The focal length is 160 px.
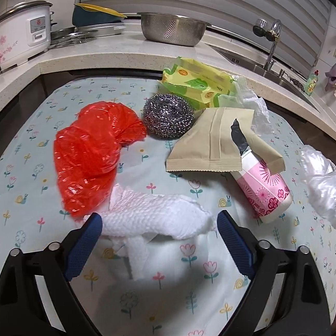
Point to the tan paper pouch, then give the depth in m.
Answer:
(210, 144), 0.167 m

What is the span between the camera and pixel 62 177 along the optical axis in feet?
0.37

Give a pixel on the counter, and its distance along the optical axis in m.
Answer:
(47, 61), 0.252 m

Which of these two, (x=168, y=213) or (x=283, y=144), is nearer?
(x=168, y=213)

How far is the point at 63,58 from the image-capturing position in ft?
0.86

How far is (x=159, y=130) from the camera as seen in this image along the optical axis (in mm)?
212

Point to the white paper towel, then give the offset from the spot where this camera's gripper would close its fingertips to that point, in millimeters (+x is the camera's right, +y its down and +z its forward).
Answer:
(155, 217), offset (-1, 1, -18)

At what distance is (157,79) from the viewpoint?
35.2cm

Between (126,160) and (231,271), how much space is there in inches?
7.04

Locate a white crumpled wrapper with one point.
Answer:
(256, 108)

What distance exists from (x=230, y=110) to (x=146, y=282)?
8.78 inches

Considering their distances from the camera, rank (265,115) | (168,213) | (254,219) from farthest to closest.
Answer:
1. (265,115)
2. (254,219)
3. (168,213)

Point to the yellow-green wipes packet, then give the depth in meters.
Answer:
(197, 80), 0.285 meters

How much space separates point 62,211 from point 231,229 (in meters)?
0.16

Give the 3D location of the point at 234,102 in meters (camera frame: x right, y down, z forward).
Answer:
(0.116, -0.111, 0.242)

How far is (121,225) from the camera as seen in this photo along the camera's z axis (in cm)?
11.4

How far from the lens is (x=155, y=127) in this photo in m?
0.21

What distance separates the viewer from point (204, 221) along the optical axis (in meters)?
0.12

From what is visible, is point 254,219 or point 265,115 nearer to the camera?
point 254,219

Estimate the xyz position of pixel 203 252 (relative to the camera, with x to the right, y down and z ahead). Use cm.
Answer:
(3.7, 8.5, 14.1)

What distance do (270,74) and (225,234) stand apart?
100.6cm

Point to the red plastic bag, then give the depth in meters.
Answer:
[88,160], 0.125 meters

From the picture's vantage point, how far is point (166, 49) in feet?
1.14
